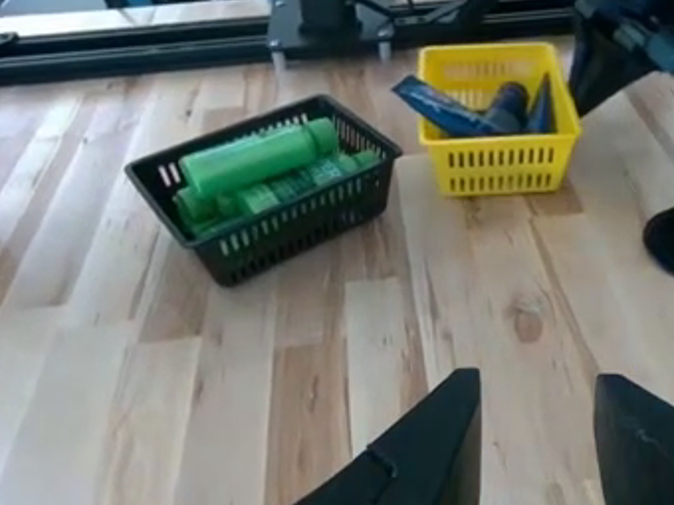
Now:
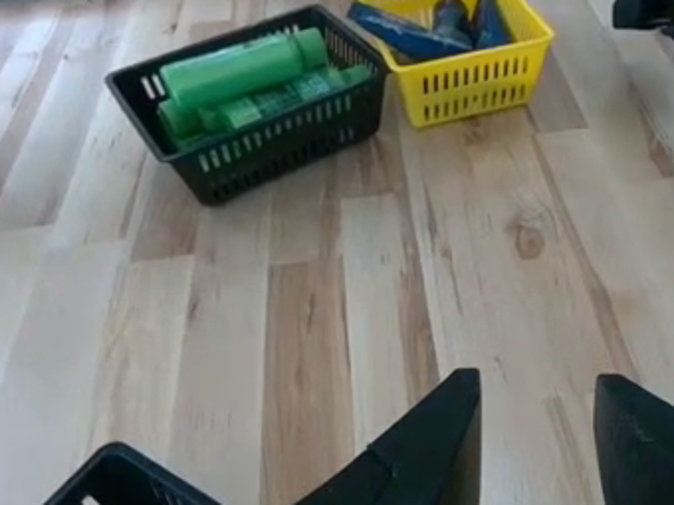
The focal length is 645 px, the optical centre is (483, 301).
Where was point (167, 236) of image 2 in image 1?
[176, 317]
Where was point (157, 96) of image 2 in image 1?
[174, 182]
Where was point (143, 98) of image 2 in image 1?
[161, 184]
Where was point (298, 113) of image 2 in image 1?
[312, 198]
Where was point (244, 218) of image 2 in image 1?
[252, 300]
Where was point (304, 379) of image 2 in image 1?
[306, 463]
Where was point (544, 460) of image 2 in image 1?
out of view
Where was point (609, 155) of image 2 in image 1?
[605, 239]
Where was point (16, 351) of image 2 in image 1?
[23, 433]
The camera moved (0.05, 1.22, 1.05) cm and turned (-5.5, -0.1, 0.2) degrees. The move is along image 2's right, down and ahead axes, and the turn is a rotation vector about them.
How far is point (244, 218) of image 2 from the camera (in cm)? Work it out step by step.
In image 1: (252, 300)
Lens distortion: small
With the camera's turn undone = (252, 300) rotated by (5.5, 0.1, -0.2) degrees = (252, 239)
Shift in y = 239 − 218 = 21 px
Pixels from centre = 239 − 301 = -62 px
Depth = (focal length × move down − pixels from centre × move ahead) ÷ shift = (645 × 1.22 − (-62) × 1.05) ÷ 21 = (786.9 − (-65.1)) ÷ 21 = 852 ÷ 21 = 40.6 cm
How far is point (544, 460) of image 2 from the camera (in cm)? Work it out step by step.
In image 1: out of view, so can't triangulate
Depth by eye ≈ 29.5 cm
